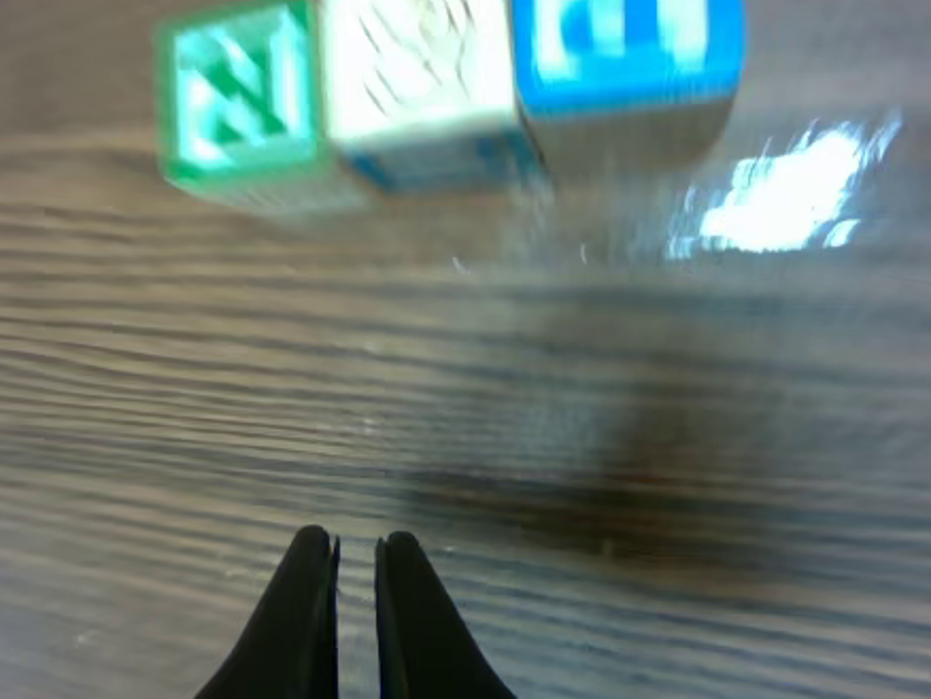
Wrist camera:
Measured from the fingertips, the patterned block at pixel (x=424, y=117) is 0.07 m away.
